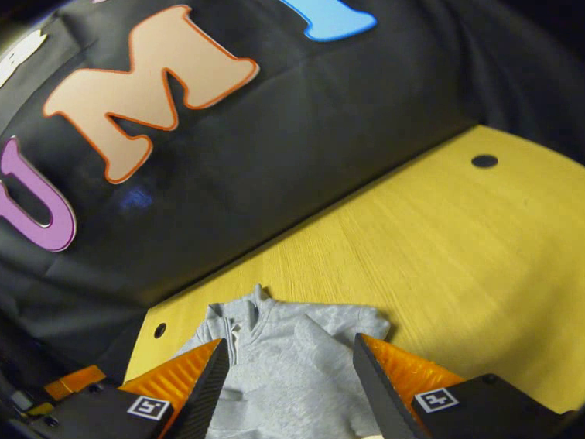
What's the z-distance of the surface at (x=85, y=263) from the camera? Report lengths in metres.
0.433 m
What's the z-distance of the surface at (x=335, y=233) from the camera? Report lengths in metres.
0.482 m
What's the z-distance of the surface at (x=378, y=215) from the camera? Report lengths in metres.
0.455 m
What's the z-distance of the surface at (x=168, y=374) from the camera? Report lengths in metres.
0.083 m
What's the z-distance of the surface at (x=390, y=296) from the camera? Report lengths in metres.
0.296 m
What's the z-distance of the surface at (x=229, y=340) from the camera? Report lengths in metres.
0.356 m
